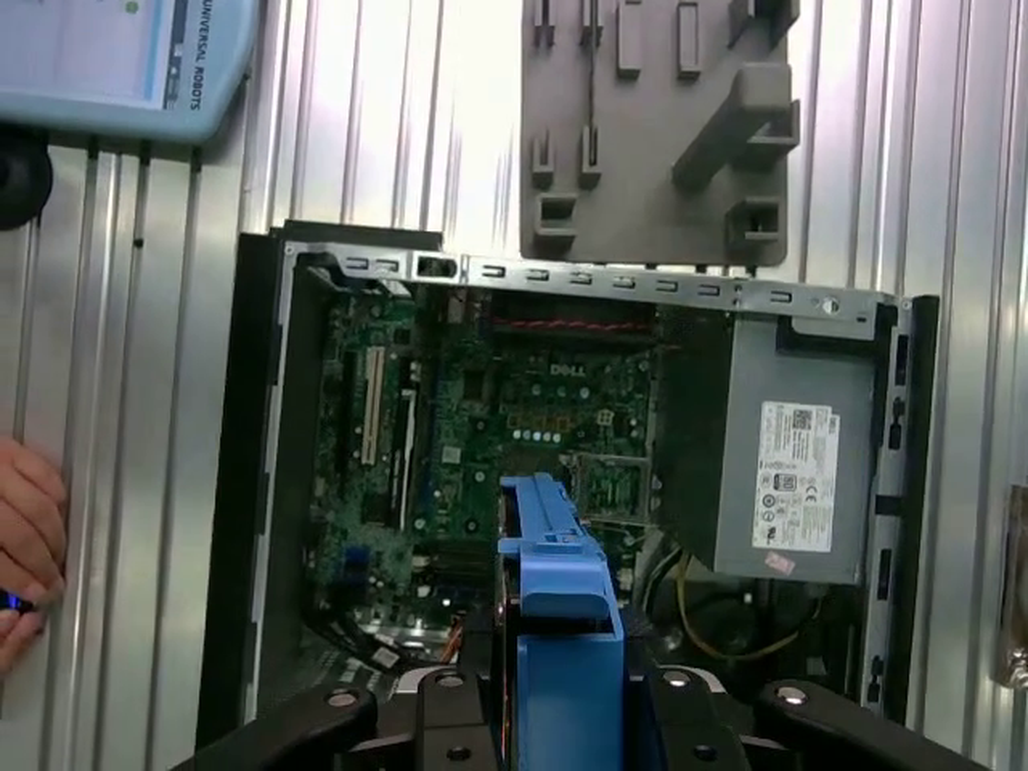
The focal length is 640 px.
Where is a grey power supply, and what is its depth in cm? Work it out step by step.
Pixel: (787, 466)
Edges: (756, 577), (781, 318)
Size in the image = sqrt((781 - 756)^2 + (577 - 318)^2) = 260 px
Physical size ≈ 13.8 cm
Depth = focal length * physical size / size in the image = 640 * 13.8 / 260 = 34.0 cm
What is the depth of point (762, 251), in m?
0.50
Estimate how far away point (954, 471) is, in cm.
50.1
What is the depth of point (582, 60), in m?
0.49
